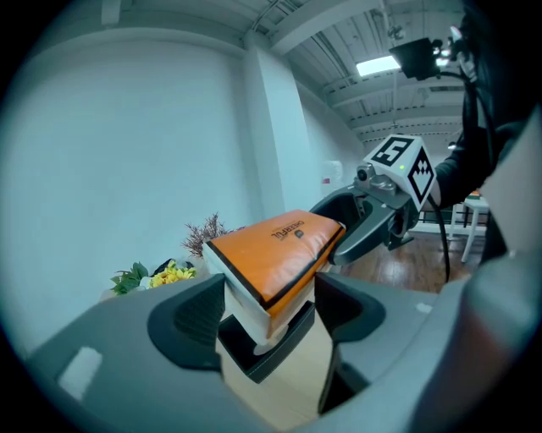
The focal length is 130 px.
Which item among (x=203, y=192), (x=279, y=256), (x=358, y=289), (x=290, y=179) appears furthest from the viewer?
(x=290, y=179)

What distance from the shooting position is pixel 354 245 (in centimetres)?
10.7

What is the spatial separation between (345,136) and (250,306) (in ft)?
13.954

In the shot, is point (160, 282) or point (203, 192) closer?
point (160, 282)

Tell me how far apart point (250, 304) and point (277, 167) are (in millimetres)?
979

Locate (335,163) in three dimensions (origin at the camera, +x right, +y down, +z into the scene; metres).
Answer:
(0.741, -0.583, 1.309)

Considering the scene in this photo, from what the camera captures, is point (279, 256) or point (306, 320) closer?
point (279, 256)

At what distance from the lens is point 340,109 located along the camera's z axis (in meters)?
2.753

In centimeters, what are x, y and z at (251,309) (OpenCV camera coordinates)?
(-1.2, 6.0, 6.9)

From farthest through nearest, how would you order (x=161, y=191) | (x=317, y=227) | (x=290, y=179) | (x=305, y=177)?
(x=305, y=177) > (x=290, y=179) > (x=161, y=191) > (x=317, y=227)

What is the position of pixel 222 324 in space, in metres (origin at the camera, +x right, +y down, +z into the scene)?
(-0.109, 0.247, 0.224)

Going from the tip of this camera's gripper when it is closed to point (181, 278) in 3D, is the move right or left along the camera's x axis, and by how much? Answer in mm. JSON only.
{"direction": "left", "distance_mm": 289}

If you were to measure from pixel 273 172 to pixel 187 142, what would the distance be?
2.192 feet

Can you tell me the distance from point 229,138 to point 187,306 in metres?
1.130

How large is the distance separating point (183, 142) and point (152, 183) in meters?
0.337

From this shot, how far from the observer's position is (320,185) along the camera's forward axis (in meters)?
1.478

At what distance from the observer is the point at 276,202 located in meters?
1.048

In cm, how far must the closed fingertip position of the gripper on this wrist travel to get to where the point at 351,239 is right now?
7.7

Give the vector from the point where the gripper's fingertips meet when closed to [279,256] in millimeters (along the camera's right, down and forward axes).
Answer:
(-2, -25, -26)

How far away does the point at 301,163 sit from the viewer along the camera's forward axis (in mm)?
1109

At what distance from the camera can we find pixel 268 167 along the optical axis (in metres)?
1.006

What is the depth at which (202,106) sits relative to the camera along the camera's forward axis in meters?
0.726

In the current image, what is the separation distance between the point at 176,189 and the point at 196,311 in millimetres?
893

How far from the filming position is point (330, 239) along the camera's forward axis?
118 millimetres

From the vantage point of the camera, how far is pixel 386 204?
0.118 metres

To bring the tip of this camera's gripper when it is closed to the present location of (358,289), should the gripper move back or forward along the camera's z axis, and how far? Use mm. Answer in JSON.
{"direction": "back", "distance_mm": 57}

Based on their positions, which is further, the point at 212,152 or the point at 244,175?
the point at 244,175
